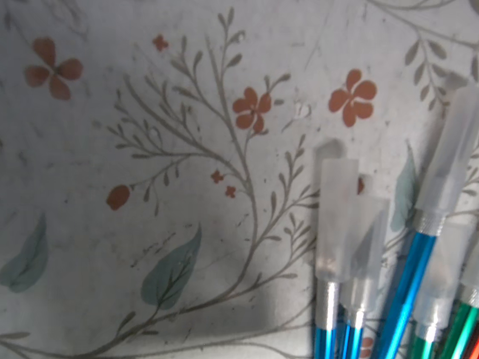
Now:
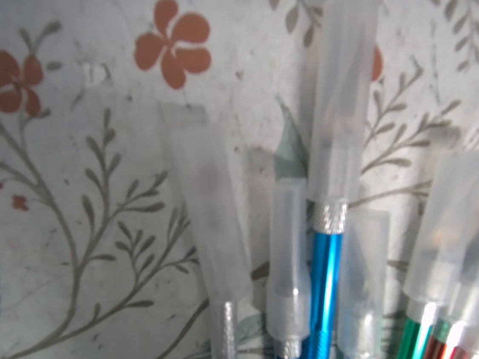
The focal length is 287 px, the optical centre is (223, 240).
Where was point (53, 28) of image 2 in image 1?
[284, 78]
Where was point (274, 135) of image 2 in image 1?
[399, 165]
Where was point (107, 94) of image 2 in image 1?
[306, 124]
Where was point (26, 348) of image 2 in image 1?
[202, 303]
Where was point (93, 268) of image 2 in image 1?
[264, 245]
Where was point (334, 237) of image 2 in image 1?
[430, 238]
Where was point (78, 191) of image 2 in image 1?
[270, 188]
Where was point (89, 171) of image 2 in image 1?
[281, 175]
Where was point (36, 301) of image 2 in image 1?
[219, 266]
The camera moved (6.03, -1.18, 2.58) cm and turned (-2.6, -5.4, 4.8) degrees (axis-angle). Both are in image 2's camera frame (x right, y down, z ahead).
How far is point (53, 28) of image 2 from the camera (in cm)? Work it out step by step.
Same point in image 1: (284, 78)
Lens distortion: small, but non-square pixels can throw off triangulation
Depth by eye ≈ 6.1 cm
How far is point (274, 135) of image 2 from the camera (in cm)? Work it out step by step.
Same point in image 1: (399, 165)
Lens distortion: small, but non-square pixels can throw off triangulation
Depth by eye ≈ 7.3 cm
